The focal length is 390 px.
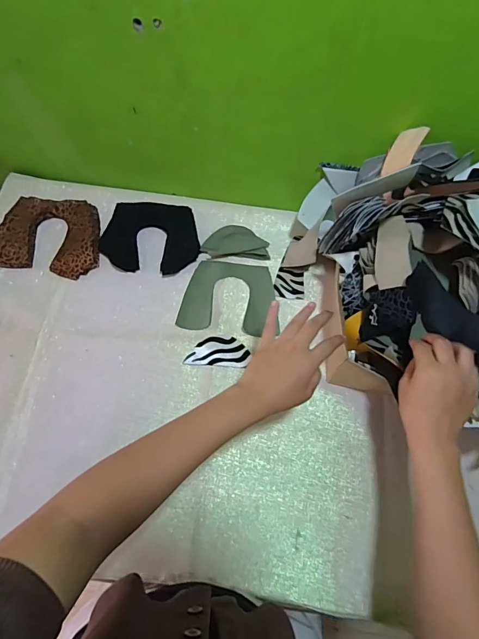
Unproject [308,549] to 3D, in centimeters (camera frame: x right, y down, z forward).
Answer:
(9.1, 30.2, 51.8)

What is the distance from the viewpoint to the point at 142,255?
66.4 centimetres

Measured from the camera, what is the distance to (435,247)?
1.674 ft

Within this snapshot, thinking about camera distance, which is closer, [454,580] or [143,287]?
[454,580]

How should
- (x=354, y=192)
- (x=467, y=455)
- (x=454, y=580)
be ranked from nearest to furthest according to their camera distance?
1. (x=454, y=580)
2. (x=354, y=192)
3. (x=467, y=455)

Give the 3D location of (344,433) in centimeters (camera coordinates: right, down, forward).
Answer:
(15.3, 16.6, 57.3)

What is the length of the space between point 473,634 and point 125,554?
0.378 m

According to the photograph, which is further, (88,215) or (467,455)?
(88,215)

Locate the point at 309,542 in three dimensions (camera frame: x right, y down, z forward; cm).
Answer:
(9.3, 29.5, 52.1)

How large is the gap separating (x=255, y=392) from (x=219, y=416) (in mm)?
43

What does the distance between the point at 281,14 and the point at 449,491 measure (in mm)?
530

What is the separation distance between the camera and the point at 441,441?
40.5 cm

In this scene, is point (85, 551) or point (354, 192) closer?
point (85, 551)

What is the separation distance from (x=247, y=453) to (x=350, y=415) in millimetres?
161

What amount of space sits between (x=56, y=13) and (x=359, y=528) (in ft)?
2.413

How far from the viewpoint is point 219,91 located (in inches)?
20.51

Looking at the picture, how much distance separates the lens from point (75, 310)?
633mm

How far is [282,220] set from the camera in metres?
0.712

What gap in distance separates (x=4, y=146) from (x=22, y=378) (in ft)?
1.284

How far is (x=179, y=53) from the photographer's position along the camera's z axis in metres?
0.484

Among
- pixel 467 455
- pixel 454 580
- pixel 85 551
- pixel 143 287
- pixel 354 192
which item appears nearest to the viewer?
pixel 85 551

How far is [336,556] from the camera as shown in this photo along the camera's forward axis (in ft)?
1.682

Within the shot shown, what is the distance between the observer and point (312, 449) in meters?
0.567
